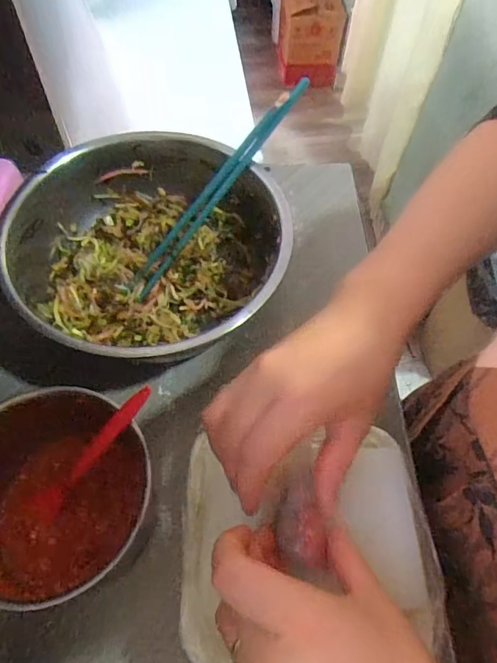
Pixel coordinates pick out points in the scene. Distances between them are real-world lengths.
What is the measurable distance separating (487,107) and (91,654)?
1.269 m

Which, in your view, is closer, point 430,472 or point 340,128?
point 430,472

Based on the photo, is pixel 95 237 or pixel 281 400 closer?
pixel 281 400

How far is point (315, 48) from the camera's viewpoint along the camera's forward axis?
2.061 m

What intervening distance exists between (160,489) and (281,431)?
0.483ft

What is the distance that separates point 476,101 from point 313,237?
2.913 feet

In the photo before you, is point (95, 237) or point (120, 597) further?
point (95, 237)

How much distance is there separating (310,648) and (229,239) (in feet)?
1.087

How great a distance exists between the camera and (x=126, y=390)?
37.6cm

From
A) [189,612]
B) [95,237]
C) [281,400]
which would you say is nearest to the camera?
[281,400]

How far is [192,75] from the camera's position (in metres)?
1.554

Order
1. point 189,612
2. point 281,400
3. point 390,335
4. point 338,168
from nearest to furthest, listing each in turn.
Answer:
point 281,400, point 390,335, point 189,612, point 338,168

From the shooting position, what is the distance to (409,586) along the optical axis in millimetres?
270

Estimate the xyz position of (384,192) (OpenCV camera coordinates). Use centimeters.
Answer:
(46.3, -47.3, 159.1)

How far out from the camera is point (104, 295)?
1.275ft

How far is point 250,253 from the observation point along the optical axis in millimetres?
430

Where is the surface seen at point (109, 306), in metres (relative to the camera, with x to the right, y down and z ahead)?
(-0.115, -0.021, 0.387)

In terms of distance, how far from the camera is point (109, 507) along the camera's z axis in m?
0.308

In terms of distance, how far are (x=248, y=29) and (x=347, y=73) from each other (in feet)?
1.633

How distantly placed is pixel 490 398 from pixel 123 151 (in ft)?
1.154

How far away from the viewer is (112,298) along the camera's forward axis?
389 millimetres

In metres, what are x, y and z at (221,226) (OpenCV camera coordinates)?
(-0.025, -0.100, 0.440)

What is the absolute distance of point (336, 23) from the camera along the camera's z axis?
6.782ft
